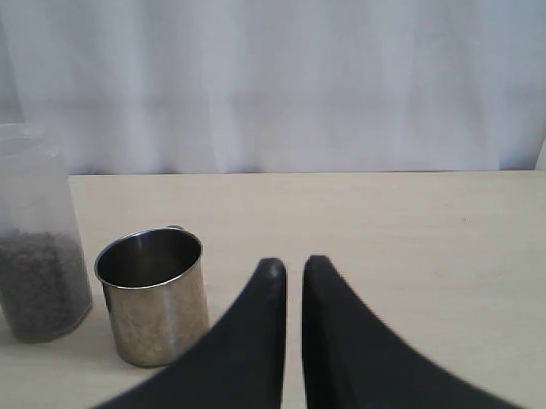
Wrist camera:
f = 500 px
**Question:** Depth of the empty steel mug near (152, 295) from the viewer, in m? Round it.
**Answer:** 0.37 m

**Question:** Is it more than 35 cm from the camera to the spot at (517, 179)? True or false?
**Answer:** true

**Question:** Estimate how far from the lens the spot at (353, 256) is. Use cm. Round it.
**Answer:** 55 cm

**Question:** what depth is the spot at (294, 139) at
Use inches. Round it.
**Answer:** 28 in

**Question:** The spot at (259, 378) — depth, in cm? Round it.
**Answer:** 7 cm

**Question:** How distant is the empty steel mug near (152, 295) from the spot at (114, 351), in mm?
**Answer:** 94 mm

